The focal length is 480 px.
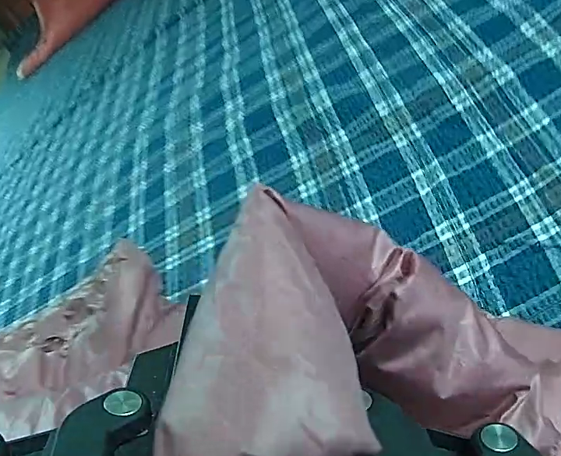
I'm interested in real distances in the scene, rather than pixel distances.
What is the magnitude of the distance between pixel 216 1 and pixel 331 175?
375 mm

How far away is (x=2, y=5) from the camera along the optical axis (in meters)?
1.322

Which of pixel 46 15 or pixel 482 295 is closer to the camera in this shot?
pixel 482 295

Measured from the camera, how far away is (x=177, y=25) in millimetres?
565

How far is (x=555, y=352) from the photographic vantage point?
0.124 m

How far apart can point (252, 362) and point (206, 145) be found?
28.5 cm

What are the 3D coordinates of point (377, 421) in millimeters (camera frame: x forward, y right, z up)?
(77, 17, -33)

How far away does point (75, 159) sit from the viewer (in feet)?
1.691

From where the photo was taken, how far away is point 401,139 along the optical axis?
0.800 ft

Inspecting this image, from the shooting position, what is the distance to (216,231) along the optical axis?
293 mm

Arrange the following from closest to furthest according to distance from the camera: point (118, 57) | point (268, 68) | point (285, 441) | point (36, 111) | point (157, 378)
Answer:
point (285, 441) < point (157, 378) < point (268, 68) < point (118, 57) < point (36, 111)

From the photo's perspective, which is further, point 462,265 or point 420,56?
point 420,56

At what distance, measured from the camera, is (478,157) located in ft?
0.687

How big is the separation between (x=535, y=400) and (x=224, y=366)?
8.3cm

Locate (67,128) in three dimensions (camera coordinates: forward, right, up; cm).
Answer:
(60.9, -29.6, 13.7)

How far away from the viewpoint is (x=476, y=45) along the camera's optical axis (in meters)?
0.244

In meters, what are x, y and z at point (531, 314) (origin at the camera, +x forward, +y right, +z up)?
(0.161, 0.095, -0.034)

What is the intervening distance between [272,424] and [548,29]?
251 millimetres

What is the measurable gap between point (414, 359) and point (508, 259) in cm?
9.7

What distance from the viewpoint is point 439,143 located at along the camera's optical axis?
227 millimetres

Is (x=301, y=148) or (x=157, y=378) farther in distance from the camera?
(x=301, y=148)

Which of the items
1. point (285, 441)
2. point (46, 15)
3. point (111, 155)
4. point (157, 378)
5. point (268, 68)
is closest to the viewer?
point (285, 441)

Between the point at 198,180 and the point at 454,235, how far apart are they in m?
0.192
